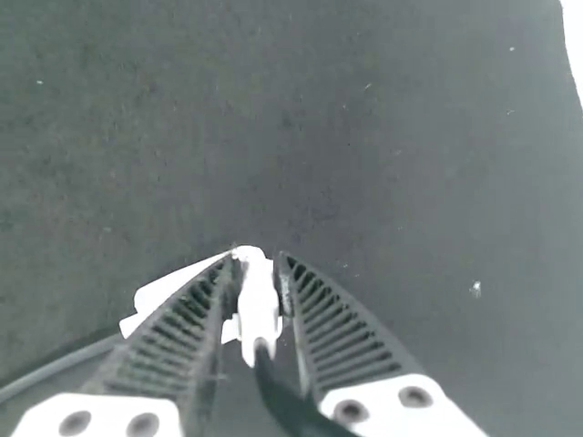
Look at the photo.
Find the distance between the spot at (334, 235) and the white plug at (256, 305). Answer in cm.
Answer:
7.9cm
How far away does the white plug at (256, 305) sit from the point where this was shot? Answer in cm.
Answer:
11.6cm
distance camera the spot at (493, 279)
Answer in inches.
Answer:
8.7in
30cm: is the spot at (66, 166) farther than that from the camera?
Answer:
No
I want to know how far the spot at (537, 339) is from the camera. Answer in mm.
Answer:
232mm
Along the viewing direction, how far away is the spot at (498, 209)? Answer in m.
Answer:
0.225m
